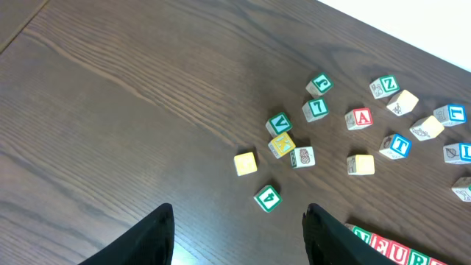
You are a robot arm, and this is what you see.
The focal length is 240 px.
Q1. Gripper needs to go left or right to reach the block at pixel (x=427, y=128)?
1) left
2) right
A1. 2

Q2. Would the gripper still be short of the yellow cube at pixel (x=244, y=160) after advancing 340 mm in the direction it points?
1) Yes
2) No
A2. 2

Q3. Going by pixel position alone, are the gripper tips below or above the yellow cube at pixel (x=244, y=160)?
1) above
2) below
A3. 2

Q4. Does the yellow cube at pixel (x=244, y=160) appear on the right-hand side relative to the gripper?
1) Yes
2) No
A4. 1

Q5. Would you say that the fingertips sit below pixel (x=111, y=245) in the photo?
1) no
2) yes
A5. 1

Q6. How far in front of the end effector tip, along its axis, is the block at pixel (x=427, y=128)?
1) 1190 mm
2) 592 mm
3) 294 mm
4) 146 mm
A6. 3

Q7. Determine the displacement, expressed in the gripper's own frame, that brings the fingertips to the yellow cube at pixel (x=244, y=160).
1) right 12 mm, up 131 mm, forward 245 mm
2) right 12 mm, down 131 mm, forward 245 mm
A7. 2

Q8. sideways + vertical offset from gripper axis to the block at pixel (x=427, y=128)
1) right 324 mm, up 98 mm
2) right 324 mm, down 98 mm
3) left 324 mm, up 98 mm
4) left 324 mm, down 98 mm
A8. 2

